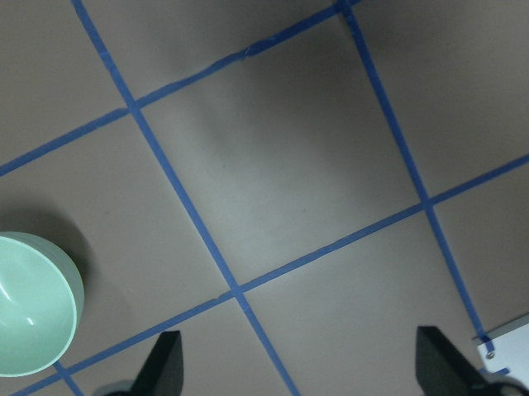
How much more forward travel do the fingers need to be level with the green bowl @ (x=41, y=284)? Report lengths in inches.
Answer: 10.2 in
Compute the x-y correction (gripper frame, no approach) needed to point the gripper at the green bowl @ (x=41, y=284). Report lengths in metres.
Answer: 0.266 m left, 0.067 m down
